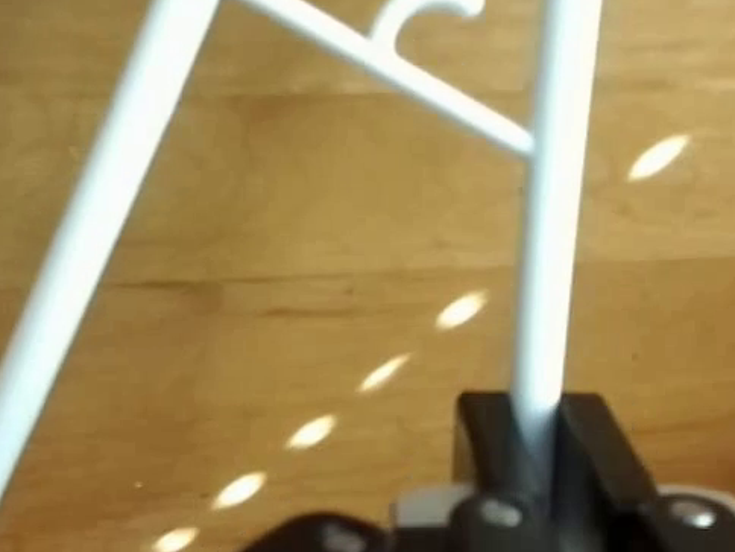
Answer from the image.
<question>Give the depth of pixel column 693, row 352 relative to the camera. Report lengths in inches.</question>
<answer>11.6 inches</answer>
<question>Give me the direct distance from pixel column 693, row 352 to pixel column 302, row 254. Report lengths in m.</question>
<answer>0.115 metres</answer>
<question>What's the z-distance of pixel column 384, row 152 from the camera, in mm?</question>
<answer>225 millimetres</answer>
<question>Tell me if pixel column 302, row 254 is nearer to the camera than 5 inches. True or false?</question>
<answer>False</answer>
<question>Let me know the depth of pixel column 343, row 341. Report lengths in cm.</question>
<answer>26.2 centimetres</answer>
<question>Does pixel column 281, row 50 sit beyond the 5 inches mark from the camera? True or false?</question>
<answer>True</answer>
